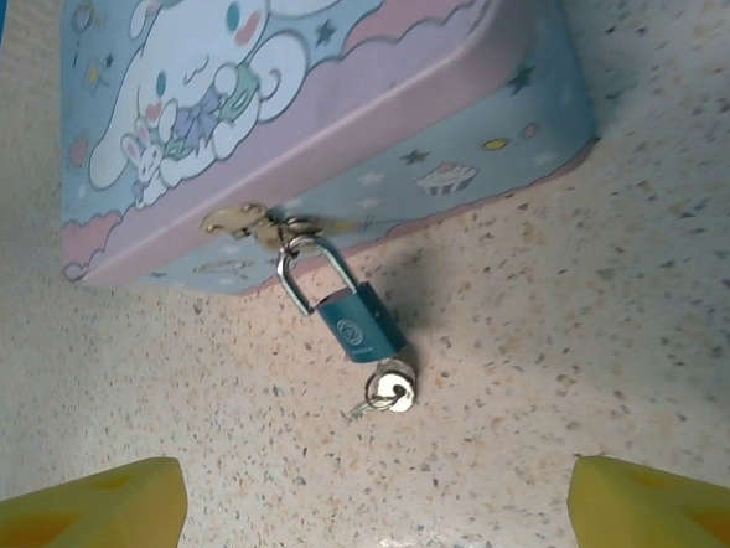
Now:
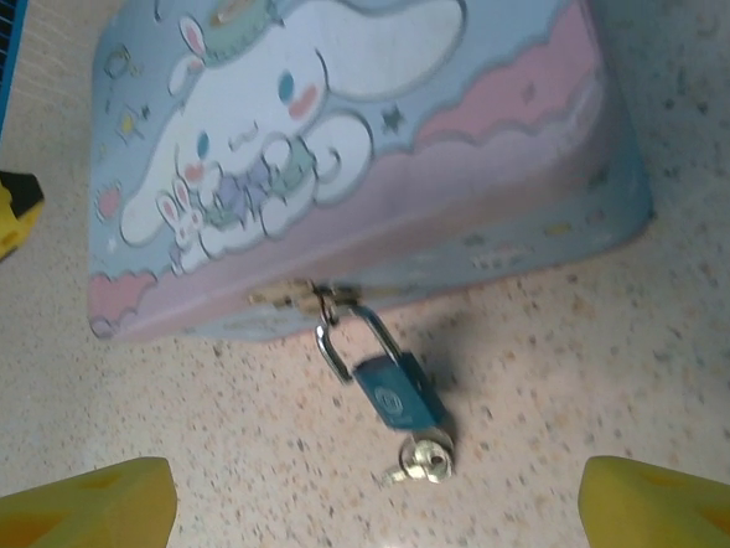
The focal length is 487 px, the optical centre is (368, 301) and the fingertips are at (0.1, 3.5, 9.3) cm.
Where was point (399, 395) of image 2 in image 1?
[359, 326]
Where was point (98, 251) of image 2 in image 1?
[70, 200]
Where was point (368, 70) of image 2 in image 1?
out of view
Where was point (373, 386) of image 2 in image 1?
[336, 319]
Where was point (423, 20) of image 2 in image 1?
out of view
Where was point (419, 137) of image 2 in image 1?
[347, 45]
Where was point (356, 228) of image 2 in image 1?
[294, 138]
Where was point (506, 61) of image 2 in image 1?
out of view
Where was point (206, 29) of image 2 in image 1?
out of view
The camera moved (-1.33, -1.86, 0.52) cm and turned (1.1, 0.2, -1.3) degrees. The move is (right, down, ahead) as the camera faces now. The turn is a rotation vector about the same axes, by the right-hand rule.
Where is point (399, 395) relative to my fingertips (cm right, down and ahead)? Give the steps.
Match in image 1: (359, 326)
Lens distortion: small
Corrected for the turn = (359, 326) rotated by (-1.1, -0.2, 1.3) degrees = (357, 335)
Shift in y = 335 − 395 = -60 px
Pixels from centre = 335 − 301 = 34 px
Depth = (focal length × move down − pixels from centre × move ahead) / shift = (487 × (-1.86) − 34 × 0.52) / (-60) = (-905.82 − 17.68) / (-60) = -923.5 / (-60) = 15.4 cm
Right of the camera = (x − centre x) × depth / focal length = (399 − 368) × 15.4 / 487 = 1.0 cm
Down from the camera = (y − centre y) × depth / focal length = (395 − 301) × 15.4 / 487 = 3.0 cm
Offset = (right, down, depth) − fingertips = (1.0, 3.0, 15.4) − (0.1, 3.5, 9.3) = (0.9, -0.5, 6.1) cm
Would the fingertips close on that exact spot? no
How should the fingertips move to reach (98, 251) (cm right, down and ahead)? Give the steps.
Match in image 1: (70, 200)
Lens distortion: small
Corrected for the turn = (70, 200) rotated by (-1.1, -0.2, 1.3) degrees = (71, 203)
Shift in y = 203 − 251 = -48 px
Pixels from centre = 203 − 301 = -98 px
Depth = (focal length × move down − pixels from centre × move ahead) / shift = (487 × (-1.86) − (-98) × 0.52) / (-48) = (-905.82 − (-50.96)) / (-48) = -854.86 / (-48) = 17.8 cm
Right of the camera ≈ -10.0 cm
Down from the camera ≈ -1.9 cm
Offset = (right, down, depth) − fingertips = (-10.0, -1.9, 17.8) − (0.1, 3.5, 9.3) = (-10.1, -5.4, 8.5) cm
Would the fingertips close on that exact spot? no
